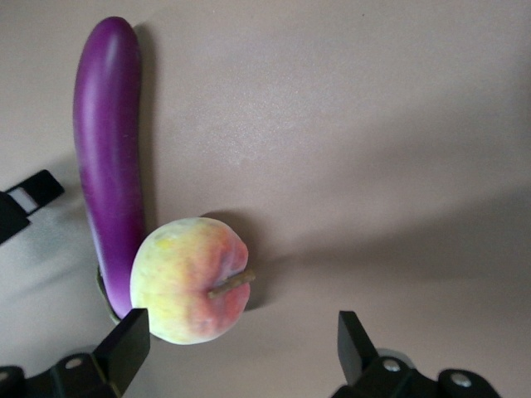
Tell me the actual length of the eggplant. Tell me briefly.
That's around 0.20 meters.
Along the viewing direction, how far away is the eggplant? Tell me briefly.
0.20 meters, roughly.
